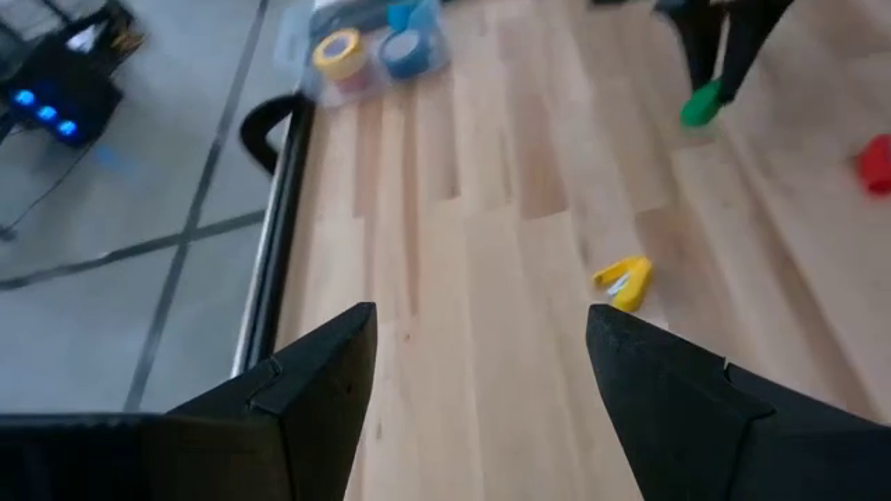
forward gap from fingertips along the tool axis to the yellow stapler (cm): 19.2
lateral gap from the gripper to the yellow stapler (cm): right: 11.5
